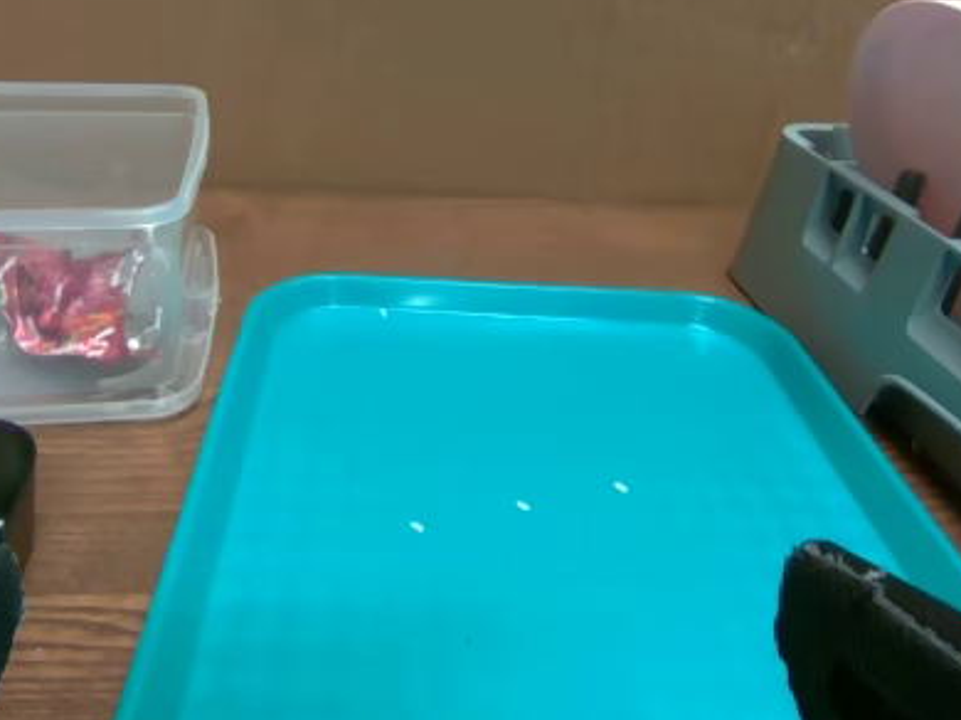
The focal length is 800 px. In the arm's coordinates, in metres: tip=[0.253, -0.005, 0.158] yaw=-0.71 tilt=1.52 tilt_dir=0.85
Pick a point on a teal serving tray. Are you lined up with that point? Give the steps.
Teal serving tray: at (523, 469)
Spot straight below the gripper: below the image
Offset right in the image ≈ 0.068 m
Offset up in the image ≈ 0.203 m
Image right, in the arm's axes = (cos(yaw), sin(yaw)) = (cos(-0.71), sin(-0.71)) = (0.758, -0.652)
Image up, in the arm's axes = (-sin(yaw), cos(yaw)) = (0.652, 0.758)
Move = offset right × image right + offset up × image up = 0.068 × (0.758, -0.652) + 0.203 × (0.652, 0.758) = (0.184, 0.110) m
New position = tip + move = (0.253, -0.005) + (0.184, 0.110) = (0.437, 0.105) m
Distance to move = √(0.184² + 0.110²) = 0.214 m
Lined up (within 0.02 m)? 0.214 ≥ 0.02, so no
